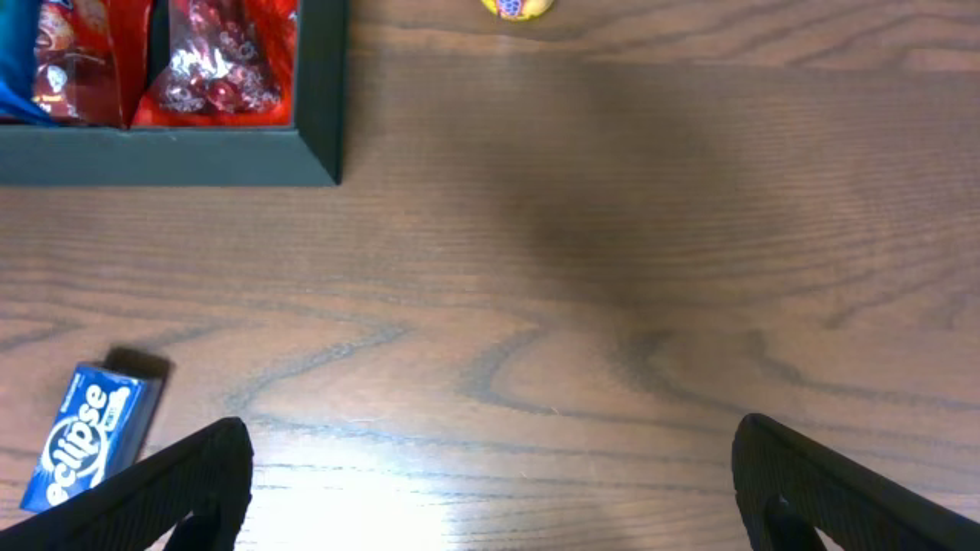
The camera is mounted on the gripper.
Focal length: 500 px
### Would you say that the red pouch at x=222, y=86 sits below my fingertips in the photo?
No.

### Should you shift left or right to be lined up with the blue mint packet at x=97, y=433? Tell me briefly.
My answer: left.

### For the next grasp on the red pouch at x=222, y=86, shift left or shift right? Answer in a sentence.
For the red pouch at x=222, y=86, it's left.

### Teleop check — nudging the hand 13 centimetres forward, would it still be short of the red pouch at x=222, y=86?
Yes

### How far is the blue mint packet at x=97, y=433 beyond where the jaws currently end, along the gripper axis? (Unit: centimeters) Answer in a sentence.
I'd say 13 centimetres.

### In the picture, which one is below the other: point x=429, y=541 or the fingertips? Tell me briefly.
Point x=429, y=541 appears below the fingertips in the picture.

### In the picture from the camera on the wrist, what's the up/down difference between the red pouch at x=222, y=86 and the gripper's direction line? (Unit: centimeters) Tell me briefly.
Approximately 5 centimetres up.

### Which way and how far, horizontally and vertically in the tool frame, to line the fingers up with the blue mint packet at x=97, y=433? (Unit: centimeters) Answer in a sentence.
Move 20 centimetres left and 11 centimetres down.

